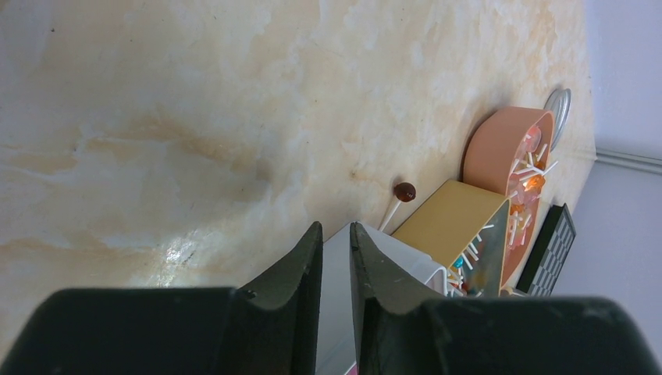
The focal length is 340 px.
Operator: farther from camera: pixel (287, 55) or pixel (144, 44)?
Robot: pixel (287, 55)
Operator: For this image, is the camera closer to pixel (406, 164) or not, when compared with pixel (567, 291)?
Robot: yes
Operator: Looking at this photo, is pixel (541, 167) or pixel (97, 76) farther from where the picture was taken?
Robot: pixel (541, 167)
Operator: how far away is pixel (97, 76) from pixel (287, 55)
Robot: approximately 7.2 cm
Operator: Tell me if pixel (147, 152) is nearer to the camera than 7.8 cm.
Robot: no
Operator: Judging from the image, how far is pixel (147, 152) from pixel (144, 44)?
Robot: approximately 3.6 cm
